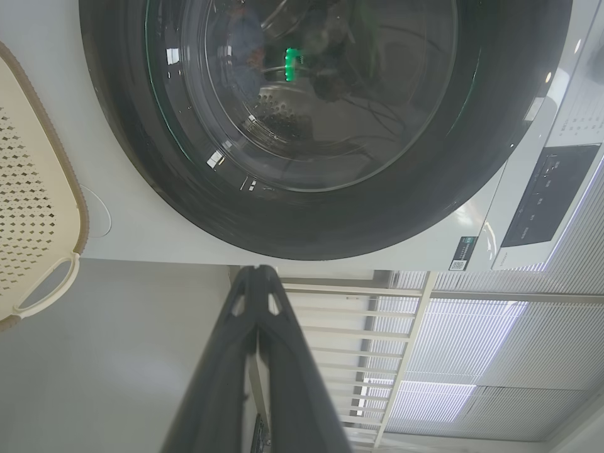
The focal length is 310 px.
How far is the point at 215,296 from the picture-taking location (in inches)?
51.66

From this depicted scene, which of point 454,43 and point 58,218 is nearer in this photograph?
point 454,43

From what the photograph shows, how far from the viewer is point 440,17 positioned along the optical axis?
30.8 centimetres

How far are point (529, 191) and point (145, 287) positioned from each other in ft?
2.62

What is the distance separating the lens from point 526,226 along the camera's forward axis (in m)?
0.42

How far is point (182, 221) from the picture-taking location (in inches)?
17.61

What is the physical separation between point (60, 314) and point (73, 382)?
138 millimetres

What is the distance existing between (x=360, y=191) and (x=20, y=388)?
578 millimetres

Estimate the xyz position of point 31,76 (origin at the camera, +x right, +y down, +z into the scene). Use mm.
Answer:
(-334, -187, 330)

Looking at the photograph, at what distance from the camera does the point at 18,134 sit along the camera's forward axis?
1.067ft

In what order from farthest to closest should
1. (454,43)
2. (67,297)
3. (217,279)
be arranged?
1. (217,279)
2. (67,297)
3. (454,43)

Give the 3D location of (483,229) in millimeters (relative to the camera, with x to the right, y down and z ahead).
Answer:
(234, 4, 426)

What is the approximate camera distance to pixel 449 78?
32.9cm

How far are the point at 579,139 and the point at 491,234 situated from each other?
0.14 m

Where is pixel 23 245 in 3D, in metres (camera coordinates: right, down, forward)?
(-0.380, 0.026, 0.372)

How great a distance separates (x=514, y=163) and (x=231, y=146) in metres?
0.33

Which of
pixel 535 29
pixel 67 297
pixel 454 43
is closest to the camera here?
pixel 535 29

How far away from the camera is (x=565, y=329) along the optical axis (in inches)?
64.21

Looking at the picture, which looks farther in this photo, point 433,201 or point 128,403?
point 128,403

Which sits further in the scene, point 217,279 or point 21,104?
point 217,279

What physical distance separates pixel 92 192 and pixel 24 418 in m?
0.37

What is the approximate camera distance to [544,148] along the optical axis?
0.36 meters

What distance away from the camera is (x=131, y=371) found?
27.75 inches
